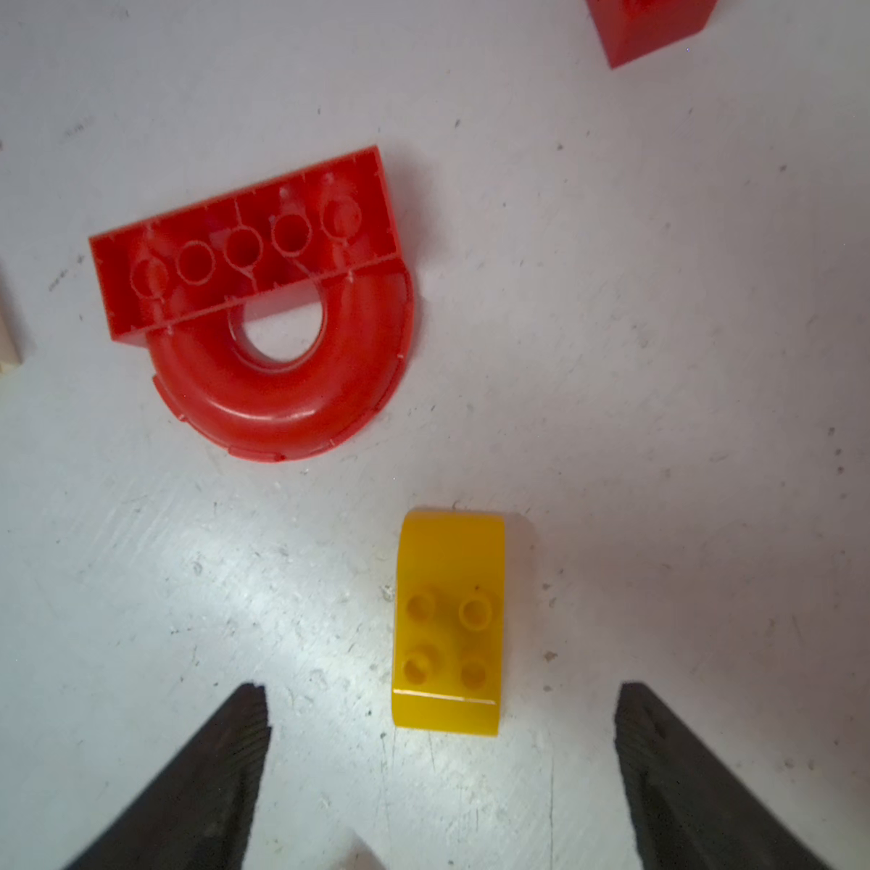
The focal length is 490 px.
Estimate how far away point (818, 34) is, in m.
0.160
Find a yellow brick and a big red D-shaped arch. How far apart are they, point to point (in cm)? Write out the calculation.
Yellow brick: pixel (448, 626), depth ≈ 14.3 cm
Big red D-shaped arch: pixel (256, 301), depth ≈ 15.5 cm
Difference in the image plane ≈ 11.0 cm
Depth difference = 15.5 - 14.3 = 1.2 cm
Straight-line distance = √(difference in the image plane² + depth difference²) = √(11.0² + 1.2²) = 11.1 cm
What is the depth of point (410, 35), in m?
0.176
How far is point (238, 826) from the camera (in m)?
0.082
